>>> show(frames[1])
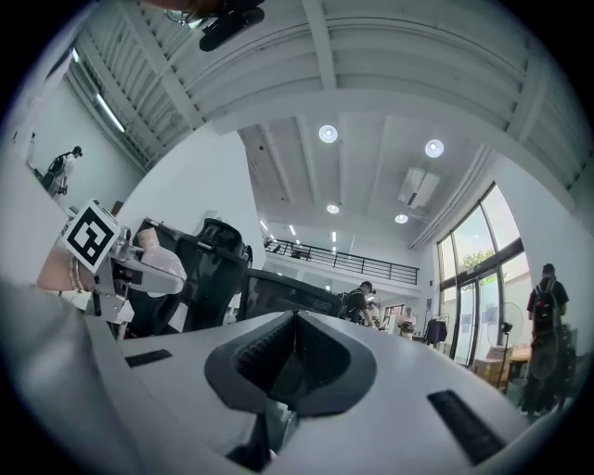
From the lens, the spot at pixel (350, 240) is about 6.66 metres away.
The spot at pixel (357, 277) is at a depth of 5.44 metres.
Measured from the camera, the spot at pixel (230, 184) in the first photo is 2.72 metres away.
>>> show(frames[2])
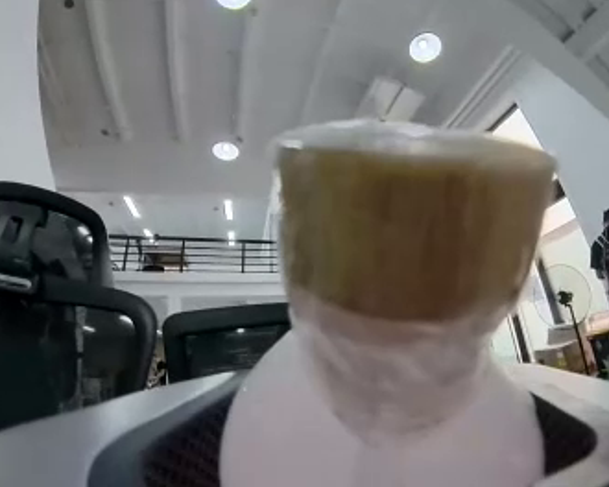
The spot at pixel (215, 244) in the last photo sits 6.33 metres from the camera.
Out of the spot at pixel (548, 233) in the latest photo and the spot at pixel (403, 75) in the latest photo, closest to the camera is the spot at pixel (548, 233) in the latest photo.
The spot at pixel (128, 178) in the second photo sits 5.95 metres from the camera.
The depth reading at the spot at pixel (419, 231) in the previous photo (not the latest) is 5.09 metres.
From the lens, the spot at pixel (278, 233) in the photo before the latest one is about 7.83 metres away.
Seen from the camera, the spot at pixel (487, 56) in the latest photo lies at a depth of 3.66 metres.
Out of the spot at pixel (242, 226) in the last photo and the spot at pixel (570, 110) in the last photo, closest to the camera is the spot at pixel (570, 110) in the last photo.
